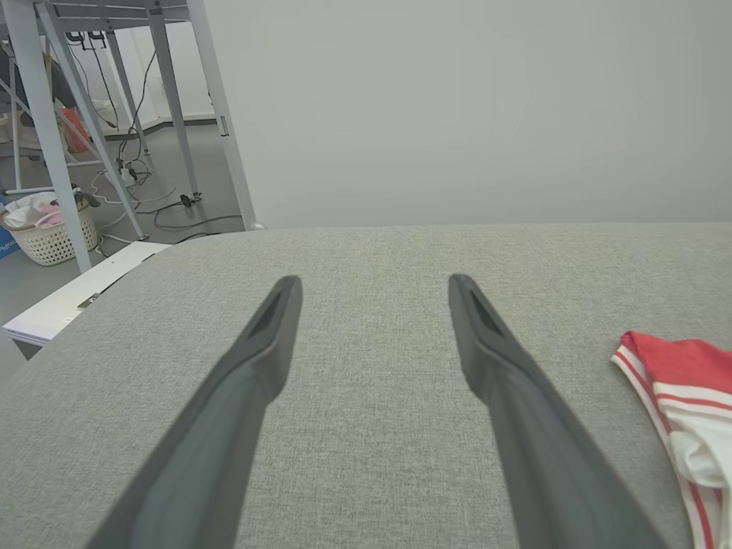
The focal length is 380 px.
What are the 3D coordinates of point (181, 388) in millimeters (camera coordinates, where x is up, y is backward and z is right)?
(-82, -265, -132)

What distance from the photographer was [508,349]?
7.8cm

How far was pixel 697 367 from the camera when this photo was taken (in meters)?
0.215

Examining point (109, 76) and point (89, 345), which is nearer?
point (89, 345)

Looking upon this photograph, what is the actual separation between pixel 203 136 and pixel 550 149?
8.749 feet

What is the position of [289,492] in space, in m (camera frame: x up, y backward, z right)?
(-0.118, -0.202, -0.041)

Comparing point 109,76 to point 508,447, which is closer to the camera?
point 508,447

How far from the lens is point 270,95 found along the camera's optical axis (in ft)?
1.988

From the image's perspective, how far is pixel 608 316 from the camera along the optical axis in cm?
28.2

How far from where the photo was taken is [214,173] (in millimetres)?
1880

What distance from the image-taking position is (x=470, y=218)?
67.9 cm

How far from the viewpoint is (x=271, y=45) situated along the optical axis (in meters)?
0.559

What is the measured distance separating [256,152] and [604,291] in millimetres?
591

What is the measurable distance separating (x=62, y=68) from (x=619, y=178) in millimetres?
1464

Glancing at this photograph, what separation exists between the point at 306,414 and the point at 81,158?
115.76 inches

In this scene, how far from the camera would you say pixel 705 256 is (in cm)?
34.5

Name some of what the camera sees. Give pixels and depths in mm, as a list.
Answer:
- basket [48, 232]: 1159 mm

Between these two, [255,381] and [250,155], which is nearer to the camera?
[255,381]
